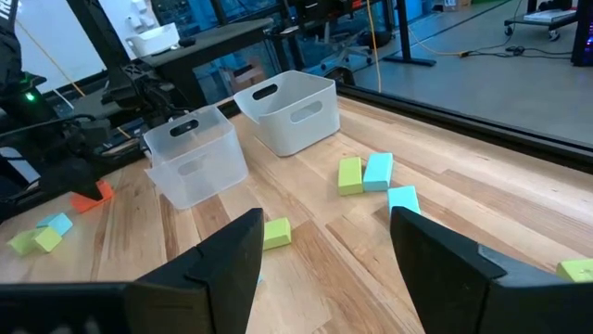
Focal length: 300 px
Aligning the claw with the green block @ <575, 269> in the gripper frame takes 19.6 centimetres to the right and 9.5 centimetres down.
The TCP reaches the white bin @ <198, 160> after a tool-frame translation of 15.8 centimetres to the left, 8.4 centimetres down and 30.5 centimetres forward.
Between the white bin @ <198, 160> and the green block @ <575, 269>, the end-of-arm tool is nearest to the green block.
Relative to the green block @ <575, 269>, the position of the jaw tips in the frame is higher.
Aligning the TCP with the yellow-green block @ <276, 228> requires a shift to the left.
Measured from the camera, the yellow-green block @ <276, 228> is 33.8 centimetres away.
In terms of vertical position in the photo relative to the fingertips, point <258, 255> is further down.
